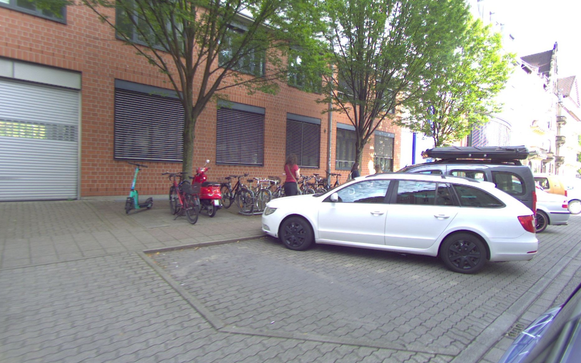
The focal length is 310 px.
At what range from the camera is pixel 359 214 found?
5313 millimetres

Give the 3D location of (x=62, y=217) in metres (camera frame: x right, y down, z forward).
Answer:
(-5.09, 0.78, 6.77)

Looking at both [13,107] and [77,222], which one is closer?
[77,222]

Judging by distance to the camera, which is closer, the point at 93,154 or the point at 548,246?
the point at 548,246

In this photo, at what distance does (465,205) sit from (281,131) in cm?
1027

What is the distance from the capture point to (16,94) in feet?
27.3

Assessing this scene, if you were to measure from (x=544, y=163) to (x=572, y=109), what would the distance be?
1013 inches

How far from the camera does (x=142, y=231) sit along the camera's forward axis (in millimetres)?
5971

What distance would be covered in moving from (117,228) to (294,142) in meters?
9.98

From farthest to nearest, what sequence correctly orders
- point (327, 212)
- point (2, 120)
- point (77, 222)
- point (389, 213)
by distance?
point (2, 120), point (77, 222), point (327, 212), point (389, 213)

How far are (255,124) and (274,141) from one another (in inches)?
47.9

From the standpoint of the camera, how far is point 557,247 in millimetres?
6729

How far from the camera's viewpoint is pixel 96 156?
9.47m

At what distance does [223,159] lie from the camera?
12.5m

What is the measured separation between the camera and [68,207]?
7.95 metres

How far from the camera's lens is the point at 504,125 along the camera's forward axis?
107 feet

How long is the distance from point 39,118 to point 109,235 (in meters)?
5.58

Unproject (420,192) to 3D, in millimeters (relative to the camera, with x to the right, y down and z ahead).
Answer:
(2152, 173, 5147)

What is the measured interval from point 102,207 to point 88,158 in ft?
7.17

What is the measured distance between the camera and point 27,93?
848 cm

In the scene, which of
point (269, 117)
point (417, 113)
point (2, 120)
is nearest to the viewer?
point (2, 120)

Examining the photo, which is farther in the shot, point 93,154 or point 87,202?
point 93,154

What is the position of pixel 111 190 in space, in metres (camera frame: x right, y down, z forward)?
(-5.76, 0.26, 9.78)
